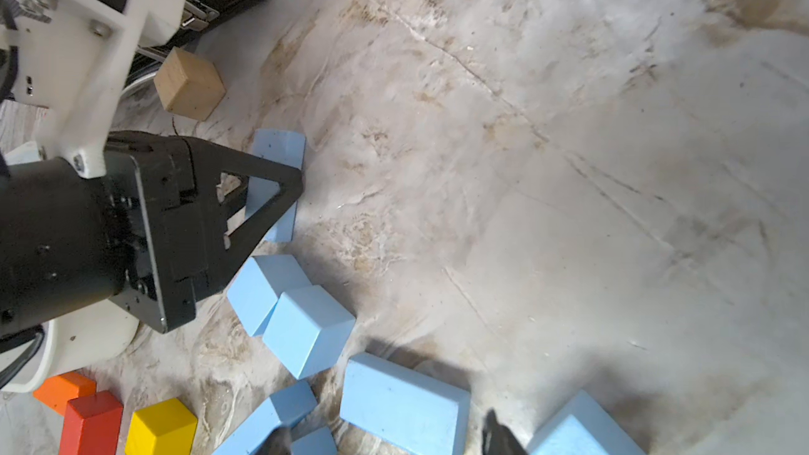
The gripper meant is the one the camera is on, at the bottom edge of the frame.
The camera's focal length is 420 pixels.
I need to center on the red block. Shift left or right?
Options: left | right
left

